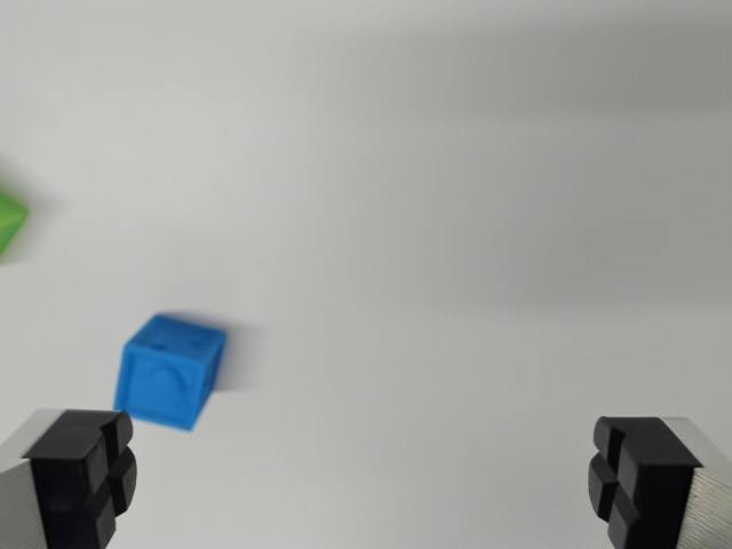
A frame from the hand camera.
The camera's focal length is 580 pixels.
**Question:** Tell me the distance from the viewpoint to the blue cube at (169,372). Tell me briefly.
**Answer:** Depth: 15.2 inches.

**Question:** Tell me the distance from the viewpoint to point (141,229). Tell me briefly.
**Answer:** Depth: 16.0 inches.

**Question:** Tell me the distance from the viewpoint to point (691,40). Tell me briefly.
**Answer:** Depth: 14.5 inches.

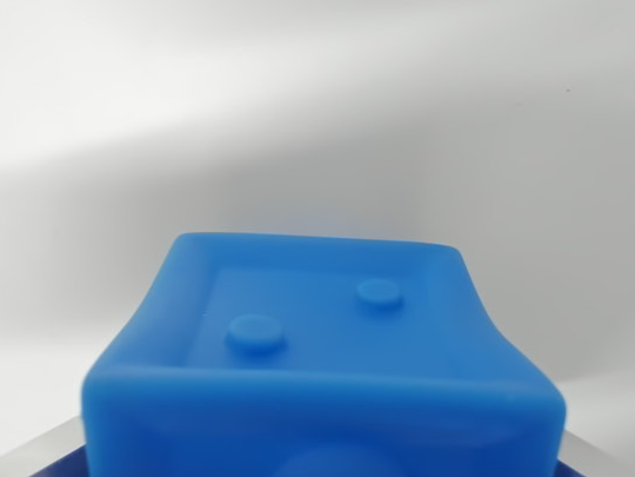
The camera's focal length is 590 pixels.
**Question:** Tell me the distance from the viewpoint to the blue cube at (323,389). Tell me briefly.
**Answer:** Depth: 2.8 inches.

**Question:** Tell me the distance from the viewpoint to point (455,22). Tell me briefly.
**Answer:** Depth: 4.8 inches.

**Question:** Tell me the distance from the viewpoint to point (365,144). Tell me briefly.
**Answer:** Depth: 5.1 inches.

